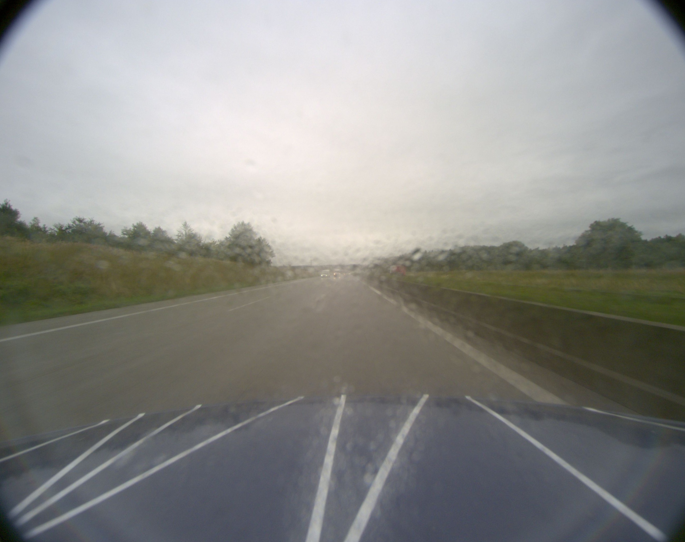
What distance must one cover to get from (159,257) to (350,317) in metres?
31.9

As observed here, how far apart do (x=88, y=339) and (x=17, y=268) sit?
13522 millimetres

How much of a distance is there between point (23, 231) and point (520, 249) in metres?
93.2

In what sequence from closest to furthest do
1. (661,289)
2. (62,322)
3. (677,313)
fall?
(677,313) → (62,322) → (661,289)

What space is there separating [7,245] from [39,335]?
16.5m

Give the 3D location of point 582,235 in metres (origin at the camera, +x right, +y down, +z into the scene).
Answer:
(37.32, -5.52, 37.49)

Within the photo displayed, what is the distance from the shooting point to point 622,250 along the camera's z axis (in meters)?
33.8

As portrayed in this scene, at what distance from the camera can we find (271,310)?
10.7 m

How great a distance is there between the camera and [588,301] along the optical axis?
17.9 ft

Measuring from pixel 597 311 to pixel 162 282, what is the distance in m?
27.0

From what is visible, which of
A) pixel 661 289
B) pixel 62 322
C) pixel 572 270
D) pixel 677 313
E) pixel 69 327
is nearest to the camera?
pixel 677 313

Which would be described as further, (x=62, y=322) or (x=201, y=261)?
(x=201, y=261)

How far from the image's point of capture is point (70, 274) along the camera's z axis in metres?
15.7

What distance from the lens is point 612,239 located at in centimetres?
3369

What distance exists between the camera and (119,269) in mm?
19991

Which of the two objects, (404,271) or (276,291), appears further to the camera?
(404,271)

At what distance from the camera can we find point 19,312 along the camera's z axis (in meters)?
11.2

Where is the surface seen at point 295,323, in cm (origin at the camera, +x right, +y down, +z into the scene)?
(-154, 170, 786)

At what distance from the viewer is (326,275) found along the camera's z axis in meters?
73.1

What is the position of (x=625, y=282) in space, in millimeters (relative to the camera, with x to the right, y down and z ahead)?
(27470, 1077, 23286)

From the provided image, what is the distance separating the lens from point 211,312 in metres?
10.6

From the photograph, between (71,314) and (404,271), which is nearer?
(71,314)

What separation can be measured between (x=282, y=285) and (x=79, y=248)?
18578mm
